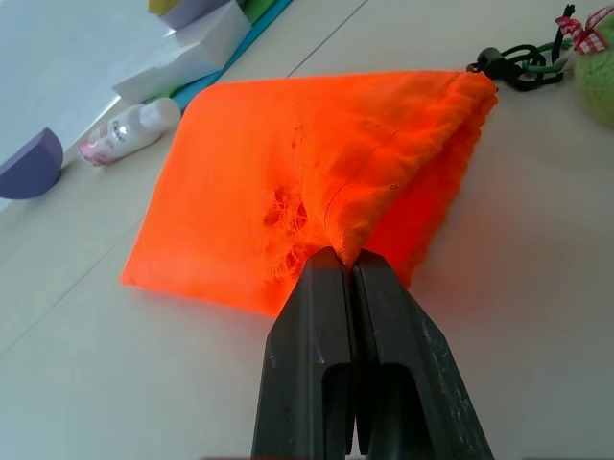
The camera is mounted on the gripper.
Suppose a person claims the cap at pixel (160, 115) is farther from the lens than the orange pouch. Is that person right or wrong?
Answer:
right
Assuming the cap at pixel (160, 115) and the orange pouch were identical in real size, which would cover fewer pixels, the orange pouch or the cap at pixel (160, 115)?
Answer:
the cap
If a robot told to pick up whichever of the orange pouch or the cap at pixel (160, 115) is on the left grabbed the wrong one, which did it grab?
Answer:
the orange pouch
